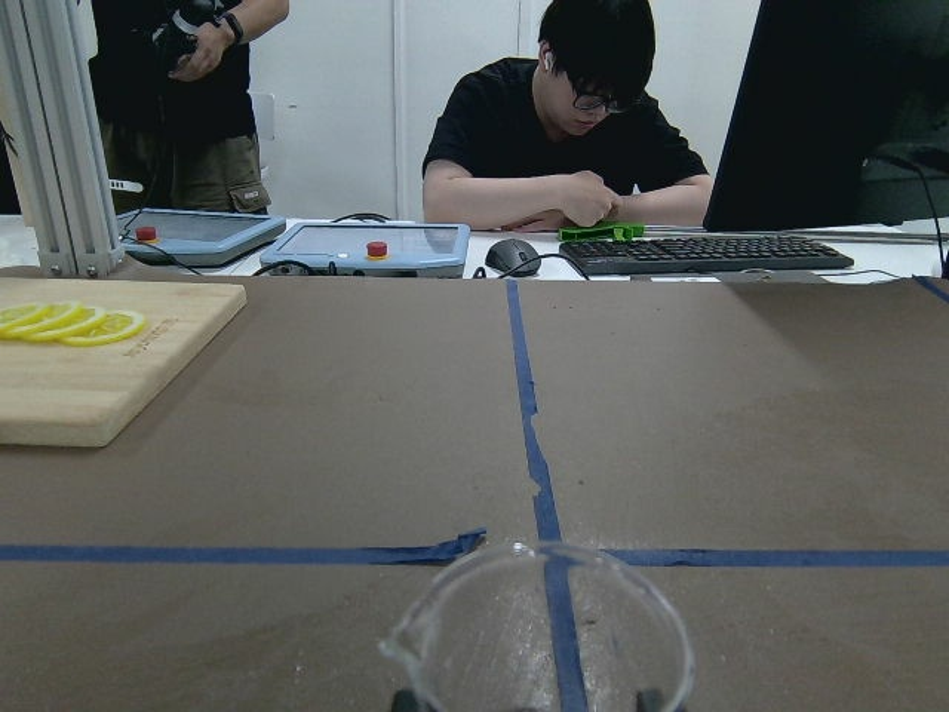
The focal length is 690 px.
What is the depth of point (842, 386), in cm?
46.6
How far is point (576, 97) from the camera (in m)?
1.129
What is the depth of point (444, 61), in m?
2.344
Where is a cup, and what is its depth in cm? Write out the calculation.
Pixel: (544, 626)
Endpoints: (396, 627), (684, 627)
Size in pixels = 684 − 396 = 288 px
True size ≈ 11.2 cm
Distance = focal length × true size / size in pixels = 690 × 11.2 / 288 = 26.8 cm
